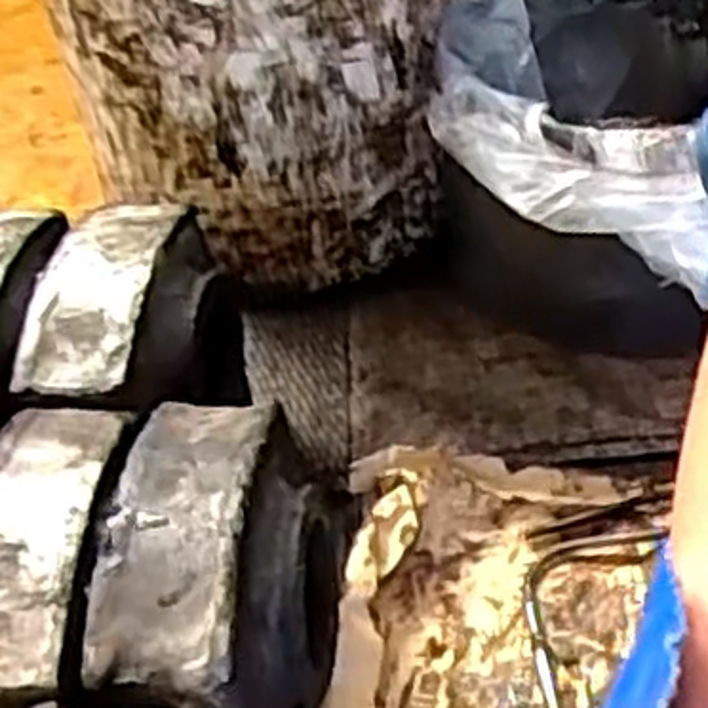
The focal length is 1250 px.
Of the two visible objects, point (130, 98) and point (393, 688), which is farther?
point (130, 98)

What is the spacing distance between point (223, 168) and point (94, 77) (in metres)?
0.101

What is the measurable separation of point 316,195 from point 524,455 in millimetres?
224

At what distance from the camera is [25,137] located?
3.589 ft

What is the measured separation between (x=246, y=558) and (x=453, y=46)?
398mm

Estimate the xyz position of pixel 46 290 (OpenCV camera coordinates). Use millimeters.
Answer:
(-161, -34, 677)

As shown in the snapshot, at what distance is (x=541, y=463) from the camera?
0.772 m

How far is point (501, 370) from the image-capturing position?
0.837 metres

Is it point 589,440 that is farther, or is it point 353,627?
point 589,440

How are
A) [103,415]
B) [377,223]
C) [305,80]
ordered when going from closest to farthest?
[103,415]
[305,80]
[377,223]

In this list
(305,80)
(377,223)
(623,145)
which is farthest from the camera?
(377,223)

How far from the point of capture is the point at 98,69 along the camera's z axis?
0.815 m

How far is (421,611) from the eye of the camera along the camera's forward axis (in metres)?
0.703

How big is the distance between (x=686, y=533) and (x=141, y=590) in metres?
0.316

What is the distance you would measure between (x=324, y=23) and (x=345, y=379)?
233 millimetres

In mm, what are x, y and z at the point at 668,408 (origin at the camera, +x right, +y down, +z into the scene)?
(206, 36, 803)

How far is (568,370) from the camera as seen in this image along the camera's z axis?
2.722ft

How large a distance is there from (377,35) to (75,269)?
251 millimetres

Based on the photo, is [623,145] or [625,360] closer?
[623,145]

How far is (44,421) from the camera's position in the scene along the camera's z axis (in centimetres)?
62.5

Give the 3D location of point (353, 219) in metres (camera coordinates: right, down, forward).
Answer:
(0.000, -0.093, 0.864)

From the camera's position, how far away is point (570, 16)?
3.017 feet

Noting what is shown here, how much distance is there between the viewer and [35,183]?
105.6cm
